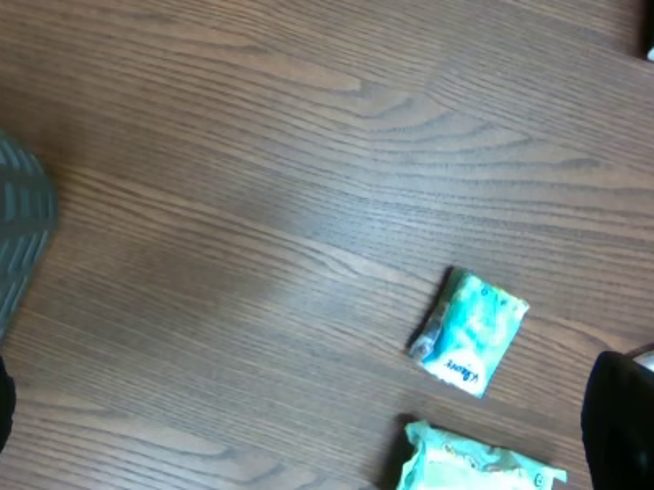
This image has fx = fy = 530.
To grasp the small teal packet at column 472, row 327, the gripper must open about 5.3 centimeters.
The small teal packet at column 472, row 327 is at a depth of 35.4 centimeters.
